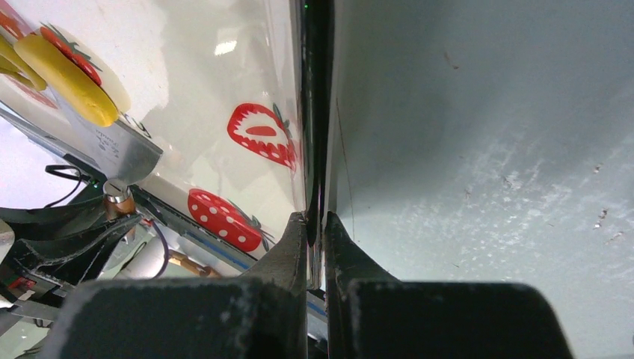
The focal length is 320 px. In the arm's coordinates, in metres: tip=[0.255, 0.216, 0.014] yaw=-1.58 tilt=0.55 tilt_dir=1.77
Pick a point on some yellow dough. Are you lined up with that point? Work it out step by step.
Yellow dough: at (64, 76)
Spot straight below the gripper: (321, 213)
Offset right in the picture ≈ -0.136 m
Offset up in the picture ≈ 0.033 m
Picture right, in the arm's axes = (cos(yaw), sin(yaw)) = (cos(-1.58), sin(-1.58)) = (-0.009, -1.000)
Picture up, in the arm's axes = (-sin(yaw), cos(yaw)) = (1.000, -0.009)
Move = offset right * picture right + offset up * picture up = -0.136 * (-0.009, -1.000) + 0.033 * (1.000, -0.009) = (0.034, 0.136) m
New position = tip + move = (0.255, 0.216) + (0.034, 0.136) = (0.289, 0.352) m
Distance to move = sqrt(0.034^2 + 0.136^2) = 0.140 m
Lined up (within 0.02 m)? 0.140 >= 0.02, so no
